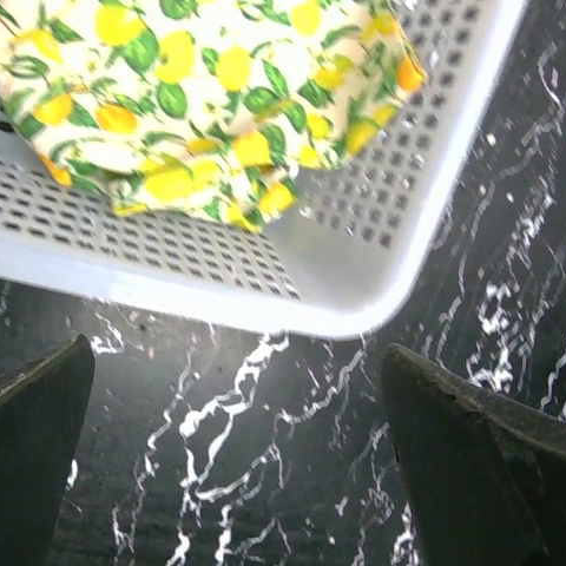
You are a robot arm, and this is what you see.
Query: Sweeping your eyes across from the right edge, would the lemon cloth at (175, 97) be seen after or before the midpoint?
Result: after
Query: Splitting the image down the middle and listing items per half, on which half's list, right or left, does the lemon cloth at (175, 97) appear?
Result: left
